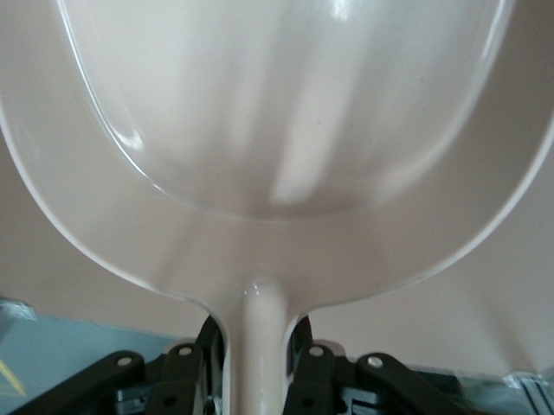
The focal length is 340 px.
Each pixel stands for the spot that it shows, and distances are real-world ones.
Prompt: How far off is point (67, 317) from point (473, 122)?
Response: 75.3 cm.

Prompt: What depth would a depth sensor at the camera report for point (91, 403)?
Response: 9.3 cm.

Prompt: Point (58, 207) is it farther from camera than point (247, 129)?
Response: No.

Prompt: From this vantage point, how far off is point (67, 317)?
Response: 65.4 cm.

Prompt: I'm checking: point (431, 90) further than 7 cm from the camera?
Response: Yes.

